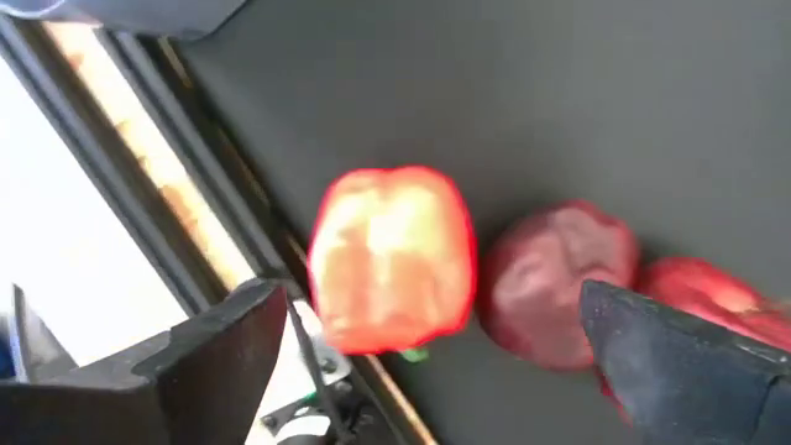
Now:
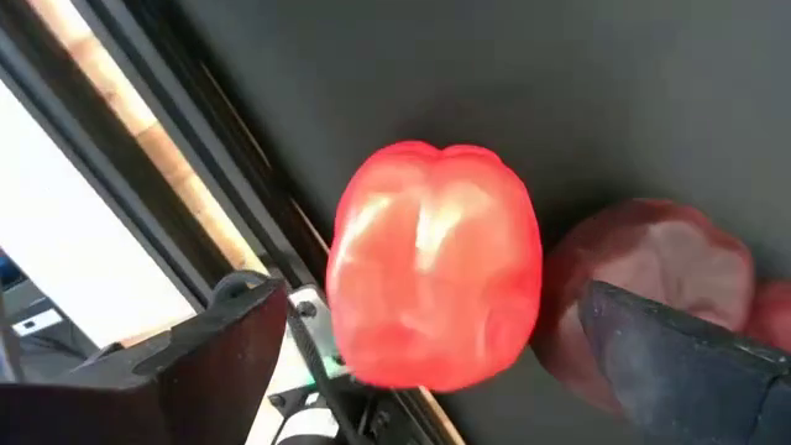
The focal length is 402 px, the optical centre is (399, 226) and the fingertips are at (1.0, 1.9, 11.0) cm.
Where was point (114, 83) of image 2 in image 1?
[150, 150]
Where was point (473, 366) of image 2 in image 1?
[428, 329]
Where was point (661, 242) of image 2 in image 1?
[567, 226]
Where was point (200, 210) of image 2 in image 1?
[207, 249]
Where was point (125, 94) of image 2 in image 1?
[158, 158]
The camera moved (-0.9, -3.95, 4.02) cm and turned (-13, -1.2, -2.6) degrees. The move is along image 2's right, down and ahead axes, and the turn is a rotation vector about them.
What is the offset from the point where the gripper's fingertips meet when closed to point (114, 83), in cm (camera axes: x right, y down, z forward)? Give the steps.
Same point in image 1: (150, 150)
Lens distortion: small
With the camera's turn undone = (150, 150) rotated by (13, 1.2, 2.6) degrees = (149, 39)
Disparity in y = 39 - 83 = -44 px
Pixels from centre = 39 - 226 = -187 px
Depth = (focal length × move down - pixels from centre × move ahead) / disparity = (402 × (-3.95) - (-187) × 4.02) / (-44) = (-1587.9 - (-751.74)) / (-44) = -836.16 / (-44) = 19.0 cm
Right of the camera ≈ -13.7 cm
Down from the camera ≈ -6.9 cm
Offset = (right, down, depth) - fingertips = (-13.7, -6.9, 19.0) - (1.0, 1.9, 11.0) = (-14.7, -8.8, 8.0) cm
Would the fingertips close on that exact spot? no
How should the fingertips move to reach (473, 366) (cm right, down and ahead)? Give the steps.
Same point in image 1: (428, 329)
Lens distortion: small
With the camera's turn undone = (428, 329) rotated by (13, 1.2, 2.6) degrees = (433, 237)
Disparity in y = 237 - 366 = -129 px
Pixels from centre = 237 - 226 = 11 px
Depth = (focal length × move down - pixels from centre × move ahead) / disparity = (402 × (-3.95) - 11 × 4.02) / (-129) = (-1587.9 - 44.22) / (-129) = -1632.12 / (-129) = 12.7 cm
Right of the camera = (x - centre x) × depth / focal length = (473 - 399) × 12.7 / 402 = 2.3 cm
Down from the camera = (y - centre y) × depth / focal length = (366 - 226) × 12.7 / 402 = 4.4 cm
Offset = (right, down, depth) - fingertips = (2.3, 4.4, 12.7) - (1.0, 1.9, 11.0) = (1.3, 2.5, 1.7) cm
Would the fingertips close on that exact spot? no
